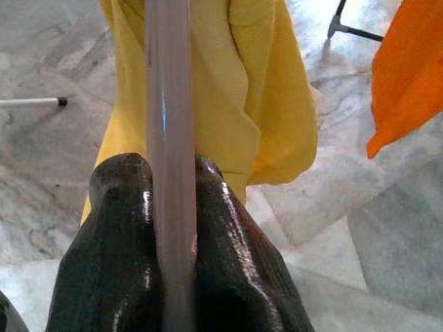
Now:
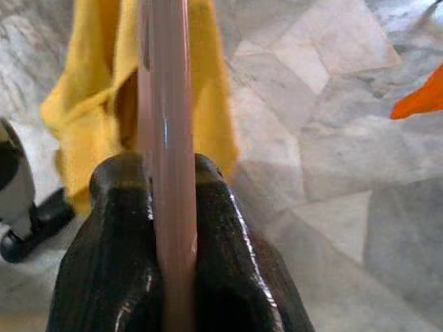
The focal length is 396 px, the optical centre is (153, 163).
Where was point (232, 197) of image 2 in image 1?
on the gripper
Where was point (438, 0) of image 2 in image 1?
[329, 36]
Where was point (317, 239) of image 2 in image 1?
[316, 279]
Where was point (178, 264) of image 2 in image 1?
on the gripper
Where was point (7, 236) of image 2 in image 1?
out of view
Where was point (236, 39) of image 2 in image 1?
hidden
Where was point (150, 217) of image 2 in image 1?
on the gripper
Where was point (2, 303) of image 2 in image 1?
out of view
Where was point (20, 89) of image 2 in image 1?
out of view
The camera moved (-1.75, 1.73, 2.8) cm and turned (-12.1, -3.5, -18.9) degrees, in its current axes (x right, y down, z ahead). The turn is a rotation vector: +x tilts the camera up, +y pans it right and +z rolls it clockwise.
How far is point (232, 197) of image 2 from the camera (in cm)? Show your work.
In image 1: it moves with the camera, so can't triangulate
Estimated depth ≈ 7.0 cm
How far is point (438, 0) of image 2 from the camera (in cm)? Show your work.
In image 1: (329, 36)
Lens distortion: small
With the camera's turn undone = (329, 36) rotated by (12.1, 3.5, 18.9) degrees = (425, 10)
Disparity in x = 425 - 438 = -13 px
Pixels from centre = 425 - 153 = 272 px
Depth = (focal length × move right - pixels from centre × move ahead) / disparity = (396 × (-1.75) - 272 × 2.8) / (-13) = (-693 - 761.6) / (-13) = -1454.6 / (-13) = 111.9 cm
